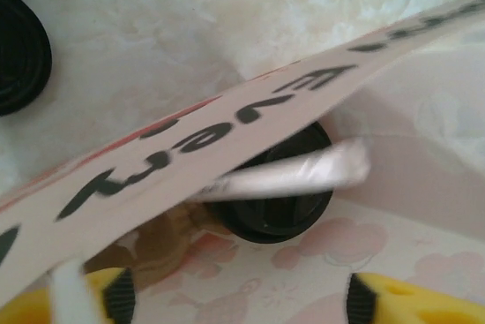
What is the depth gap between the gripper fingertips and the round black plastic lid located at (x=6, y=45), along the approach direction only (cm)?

approximately 18.3 centimeters

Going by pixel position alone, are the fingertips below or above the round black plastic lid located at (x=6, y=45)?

below

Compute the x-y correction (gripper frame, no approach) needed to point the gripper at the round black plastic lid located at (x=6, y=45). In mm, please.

left by 166 millimeters and up by 39 millimeters

